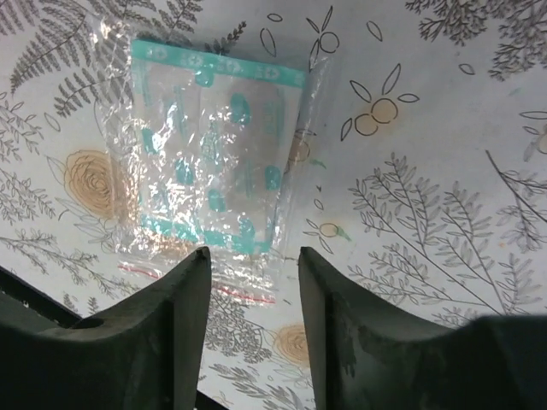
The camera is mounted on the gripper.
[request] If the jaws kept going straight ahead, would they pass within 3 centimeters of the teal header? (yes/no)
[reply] No
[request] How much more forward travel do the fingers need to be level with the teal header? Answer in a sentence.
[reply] I'd say 4.6 centimeters.
